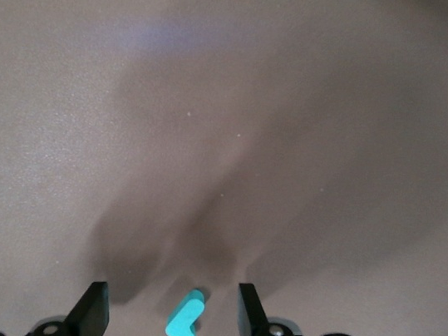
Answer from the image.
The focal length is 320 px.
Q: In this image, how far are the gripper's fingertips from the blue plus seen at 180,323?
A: 12 mm
